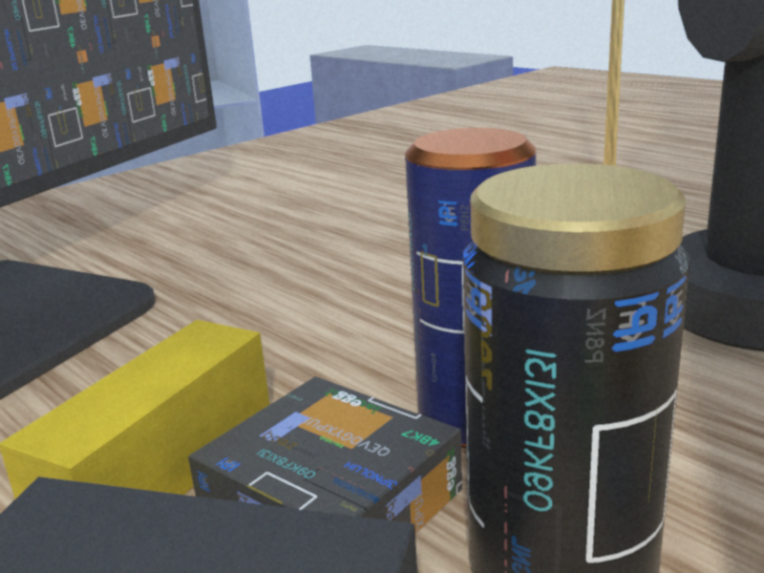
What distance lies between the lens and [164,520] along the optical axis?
25.3cm

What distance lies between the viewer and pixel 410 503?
30.5 centimetres

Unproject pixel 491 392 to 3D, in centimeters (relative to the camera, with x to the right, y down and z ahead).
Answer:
(3.3, 3.2, 24.2)

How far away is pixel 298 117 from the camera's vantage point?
4.530 m

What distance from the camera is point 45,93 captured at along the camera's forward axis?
1.713 ft

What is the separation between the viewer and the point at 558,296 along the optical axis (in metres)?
0.216

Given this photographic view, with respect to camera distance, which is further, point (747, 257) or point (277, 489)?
point (747, 257)

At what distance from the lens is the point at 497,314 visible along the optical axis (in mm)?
229

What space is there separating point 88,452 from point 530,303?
17.3 cm

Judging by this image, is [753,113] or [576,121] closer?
[753,113]

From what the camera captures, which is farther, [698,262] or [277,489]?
[698,262]

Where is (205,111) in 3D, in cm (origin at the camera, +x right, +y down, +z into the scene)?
(-14.4, -14.3, 66.4)

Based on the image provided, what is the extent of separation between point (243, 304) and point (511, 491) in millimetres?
306

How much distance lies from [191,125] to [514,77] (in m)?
0.698

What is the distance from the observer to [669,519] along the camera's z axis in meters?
0.313

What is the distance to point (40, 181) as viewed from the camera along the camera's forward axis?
52.8 cm

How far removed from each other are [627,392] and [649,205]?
5.2 centimetres
